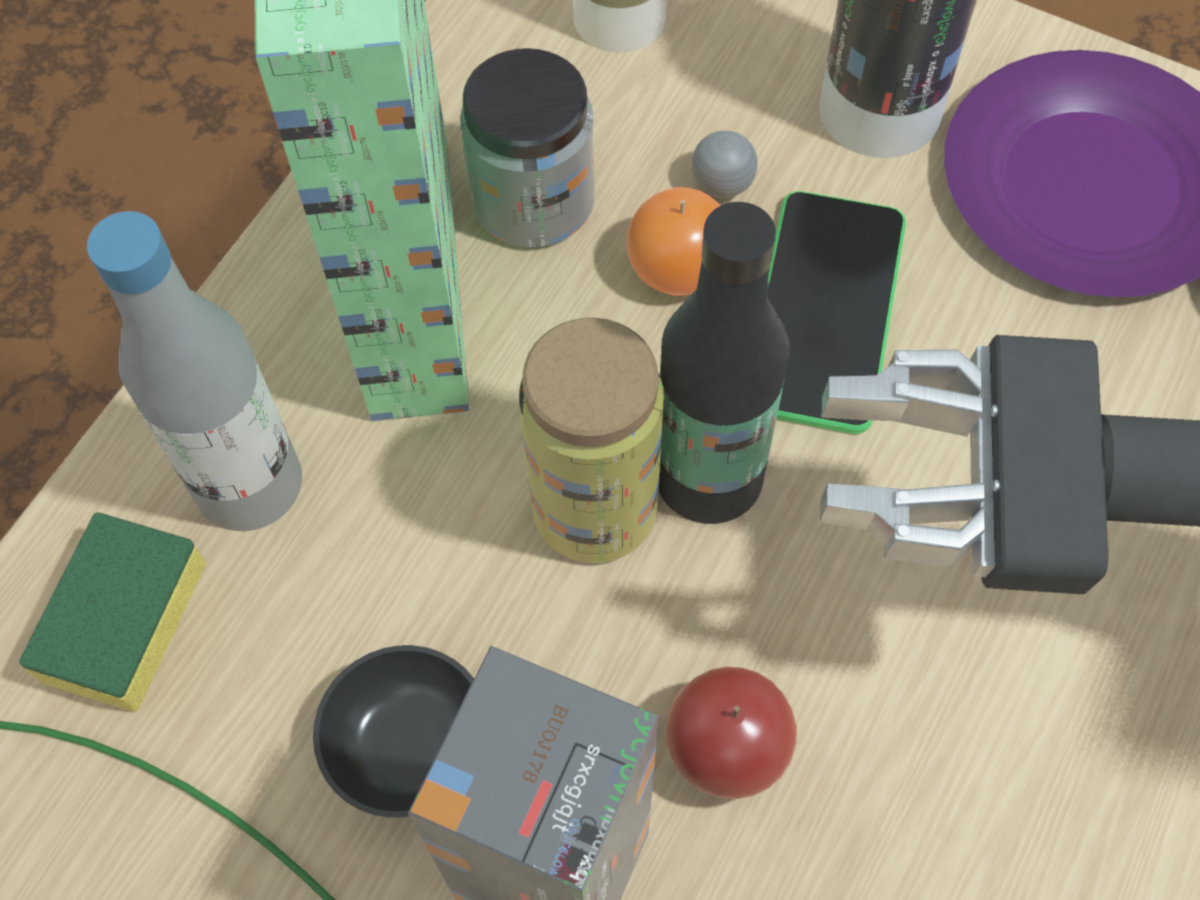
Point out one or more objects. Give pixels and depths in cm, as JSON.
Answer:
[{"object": "bottle", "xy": [722, 373], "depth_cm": 67.4}, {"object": "jar", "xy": [592, 438], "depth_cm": 67.0}]

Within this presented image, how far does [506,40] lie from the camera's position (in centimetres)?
96.4

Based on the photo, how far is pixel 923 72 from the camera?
0.850 meters

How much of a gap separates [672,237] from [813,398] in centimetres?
11.9

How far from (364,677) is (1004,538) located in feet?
1.074

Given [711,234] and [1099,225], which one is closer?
[711,234]

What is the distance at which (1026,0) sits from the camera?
6.308ft

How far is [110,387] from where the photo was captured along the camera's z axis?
5.520 ft

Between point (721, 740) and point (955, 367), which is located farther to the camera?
point (721, 740)

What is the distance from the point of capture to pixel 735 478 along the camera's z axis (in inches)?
30.00

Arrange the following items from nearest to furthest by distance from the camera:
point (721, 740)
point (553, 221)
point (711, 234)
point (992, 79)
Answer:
point (711, 234), point (721, 740), point (553, 221), point (992, 79)

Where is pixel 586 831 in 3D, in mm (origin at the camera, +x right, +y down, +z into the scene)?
(-5, 137, 538)

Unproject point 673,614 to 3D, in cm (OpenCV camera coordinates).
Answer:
(3.9, 8.7, 78.7)

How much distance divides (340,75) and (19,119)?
4.709ft

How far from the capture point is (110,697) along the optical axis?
29.48 inches

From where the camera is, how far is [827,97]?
2.986ft

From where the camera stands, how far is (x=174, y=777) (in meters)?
0.747

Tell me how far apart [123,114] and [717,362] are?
55.16 inches
